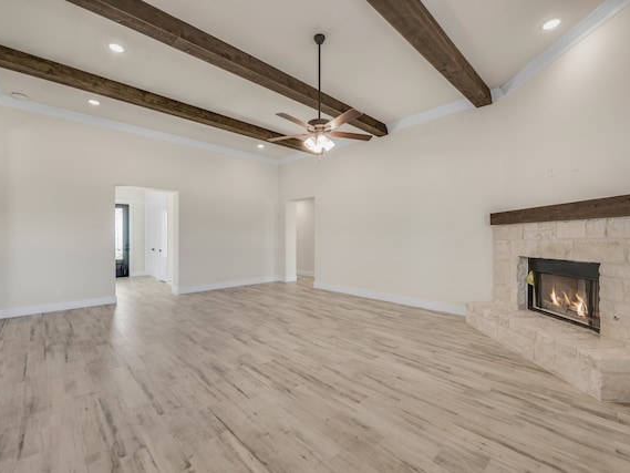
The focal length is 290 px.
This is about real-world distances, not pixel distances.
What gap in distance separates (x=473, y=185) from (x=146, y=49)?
4.57m

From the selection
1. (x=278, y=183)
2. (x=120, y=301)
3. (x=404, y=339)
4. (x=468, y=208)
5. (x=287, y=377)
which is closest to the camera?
(x=287, y=377)

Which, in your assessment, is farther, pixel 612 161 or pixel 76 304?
pixel 76 304

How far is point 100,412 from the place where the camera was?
211 centimetres

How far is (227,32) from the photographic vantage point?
9.70 feet

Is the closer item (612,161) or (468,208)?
(612,161)

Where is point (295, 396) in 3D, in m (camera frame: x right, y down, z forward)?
(-0.16, 1.27, 2.35)

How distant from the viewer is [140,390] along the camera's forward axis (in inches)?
95.1

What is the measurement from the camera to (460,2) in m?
2.58

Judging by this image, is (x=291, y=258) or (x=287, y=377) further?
(x=291, y=258)

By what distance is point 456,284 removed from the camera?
4595 millimetres

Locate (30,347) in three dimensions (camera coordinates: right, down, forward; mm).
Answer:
(-3225, 1254, 3319)

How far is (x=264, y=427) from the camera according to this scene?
77.6 inches

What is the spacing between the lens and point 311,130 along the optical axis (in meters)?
3.32

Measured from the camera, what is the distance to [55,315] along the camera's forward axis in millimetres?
4615

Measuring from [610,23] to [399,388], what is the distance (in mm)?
3764

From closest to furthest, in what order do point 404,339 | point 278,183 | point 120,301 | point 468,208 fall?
point 404,339 → point 468,208 → point 120,301 → point 278,183

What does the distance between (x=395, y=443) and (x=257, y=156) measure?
6.87 m

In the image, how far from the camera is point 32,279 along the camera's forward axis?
462cm

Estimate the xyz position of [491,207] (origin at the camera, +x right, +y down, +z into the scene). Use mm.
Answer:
(2517, -413, 4221)

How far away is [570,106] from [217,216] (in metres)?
6.29

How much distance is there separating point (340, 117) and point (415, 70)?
143 centimetres

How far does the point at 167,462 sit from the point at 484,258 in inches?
170
